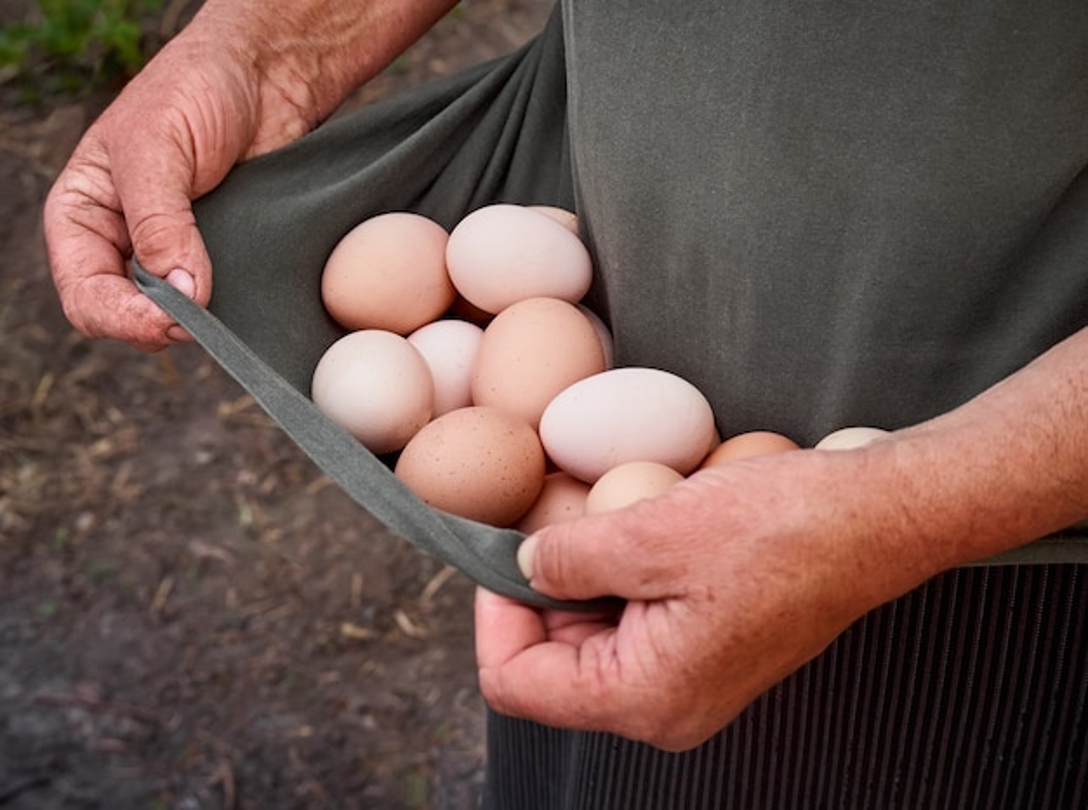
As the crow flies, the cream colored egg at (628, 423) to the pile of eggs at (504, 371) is 5.4 cm.
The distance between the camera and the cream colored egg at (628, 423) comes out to 69.6 cm.
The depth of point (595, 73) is 68.9 cm.
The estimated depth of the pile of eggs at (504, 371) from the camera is 72.6 cm.
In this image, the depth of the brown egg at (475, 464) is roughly 68.0 cm.
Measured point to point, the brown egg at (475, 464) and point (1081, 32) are 23.3 cm apart.
